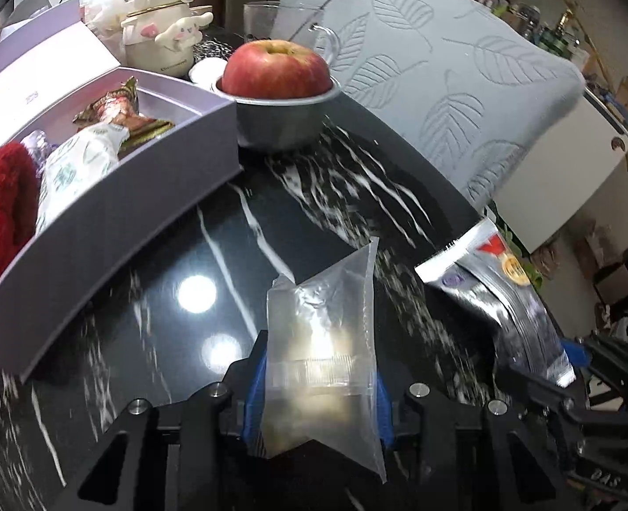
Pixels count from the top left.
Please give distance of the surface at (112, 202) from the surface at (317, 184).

approximately 136 mm

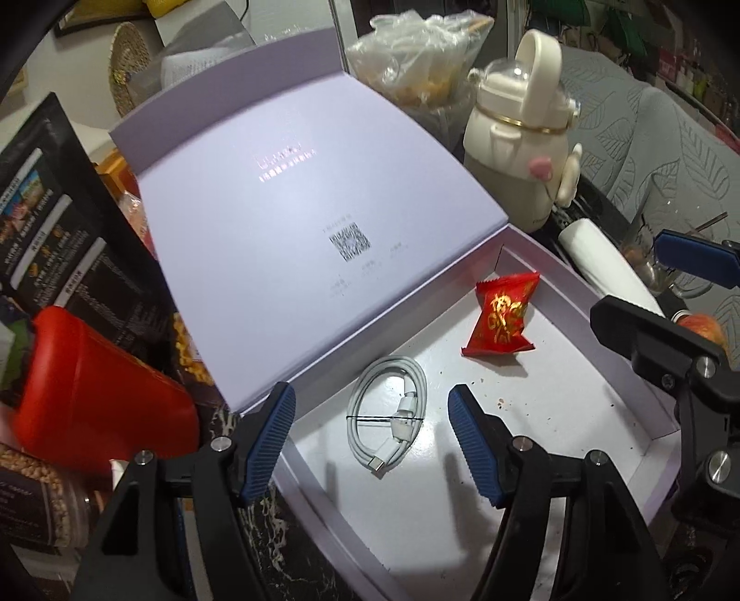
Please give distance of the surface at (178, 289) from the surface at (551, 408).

approximately 262 mm

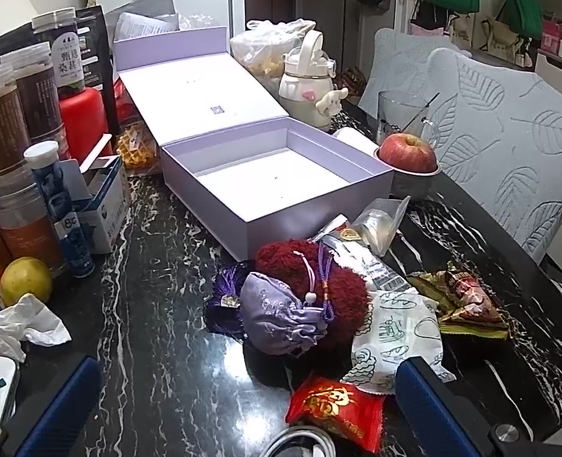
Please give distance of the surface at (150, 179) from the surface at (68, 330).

approximately 285 mm

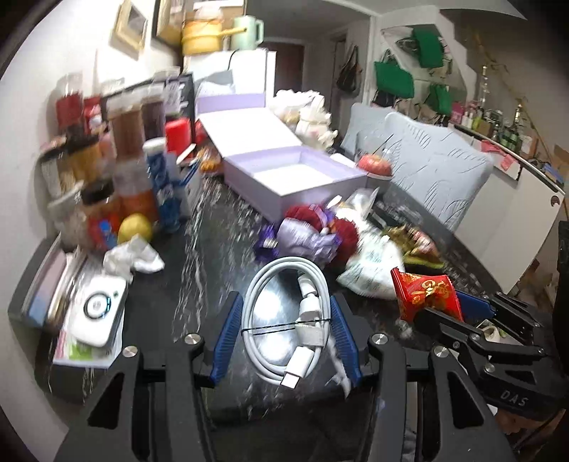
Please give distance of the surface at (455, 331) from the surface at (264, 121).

approximately 631 mm

